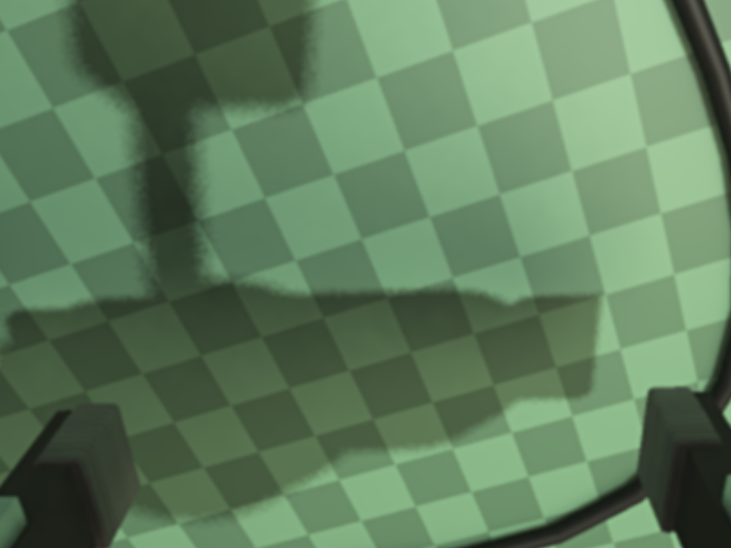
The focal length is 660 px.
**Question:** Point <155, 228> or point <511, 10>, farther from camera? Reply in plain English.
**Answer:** Point <155, 228> is further away.

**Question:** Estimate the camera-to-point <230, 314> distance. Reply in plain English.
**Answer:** Approximately 19.0 cm.

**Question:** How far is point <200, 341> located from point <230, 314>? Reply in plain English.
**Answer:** I'd say 1.3 cm.

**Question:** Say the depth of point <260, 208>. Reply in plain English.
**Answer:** 17.4 cm, roughly.

